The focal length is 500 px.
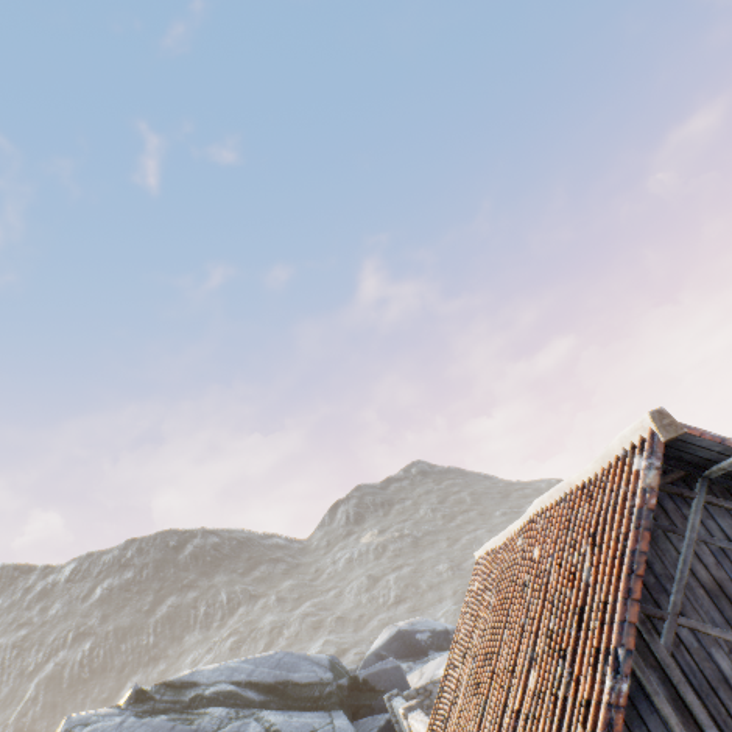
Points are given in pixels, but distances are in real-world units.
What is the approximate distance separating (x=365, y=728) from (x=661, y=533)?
2002 centimetres

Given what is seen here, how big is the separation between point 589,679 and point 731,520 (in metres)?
2.43

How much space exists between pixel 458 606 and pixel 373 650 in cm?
2950

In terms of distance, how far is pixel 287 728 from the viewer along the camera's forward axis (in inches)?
690

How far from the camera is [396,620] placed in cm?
5956

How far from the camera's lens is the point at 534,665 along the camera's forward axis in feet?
19.2

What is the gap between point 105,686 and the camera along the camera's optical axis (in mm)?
67725

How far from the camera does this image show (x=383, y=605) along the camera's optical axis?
220 feet

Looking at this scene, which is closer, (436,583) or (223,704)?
(223,704)

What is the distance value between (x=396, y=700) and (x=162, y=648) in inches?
2829

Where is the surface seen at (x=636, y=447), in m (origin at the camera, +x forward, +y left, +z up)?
(5.59, -2.87, -0.94)

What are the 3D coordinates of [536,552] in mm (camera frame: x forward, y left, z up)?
(7489, -2498, -2842)

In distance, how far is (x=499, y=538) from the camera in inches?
401

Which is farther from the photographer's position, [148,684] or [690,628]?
[148,684]

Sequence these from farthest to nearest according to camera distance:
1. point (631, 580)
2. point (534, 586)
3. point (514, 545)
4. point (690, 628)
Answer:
point (514, 545), point (534, 586), point (690, 628), point (631, 580)

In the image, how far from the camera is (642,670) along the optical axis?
4.69m

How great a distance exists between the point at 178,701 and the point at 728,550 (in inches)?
875

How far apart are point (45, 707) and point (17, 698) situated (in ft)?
19.4

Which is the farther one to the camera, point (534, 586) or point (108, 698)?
point (108, 698)

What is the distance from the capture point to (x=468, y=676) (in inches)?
336

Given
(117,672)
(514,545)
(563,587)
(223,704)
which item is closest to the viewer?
(563,587)

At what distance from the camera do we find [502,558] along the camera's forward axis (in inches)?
370

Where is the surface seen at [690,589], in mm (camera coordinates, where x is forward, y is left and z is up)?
(5125, -3207, -2281)
